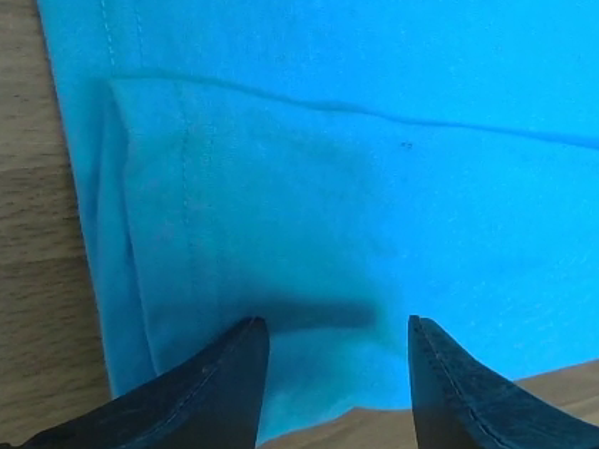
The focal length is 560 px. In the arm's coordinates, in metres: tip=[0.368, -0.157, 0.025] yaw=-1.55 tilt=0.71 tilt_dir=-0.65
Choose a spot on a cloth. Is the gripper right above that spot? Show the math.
Cloth: pixel (522, 133)
Going straight down, the gripper lands at: (322, 314)
Gap right in the image ≈ 0.071 m
Gap up in the image ≈ 0.045 m
Image right, in the arm's axes = (cos(yaw), sin(yaw)) = (cos(-1.55), sin(-1.55)) = (0.021, -1.000)
Image up, in the arm's axes = (-sin(yaw), cos(yaw)) = (1.000, 0.021)
Move = gap right × image right + gap up × image up = 0.071 × (0.021, -1.000) + 0.045 × (1.000, 0.021) = (0.046, -0.070) m
New position = tip + move = (0.368, -0.157) + (0.046, -0.070) = (0.414, -0.227) m
Distance to move = √(0.046² + (-0.070)²) = 0.084 m
Lined up (within 0.02 m)? 0.084 ≥ 0.02, so no
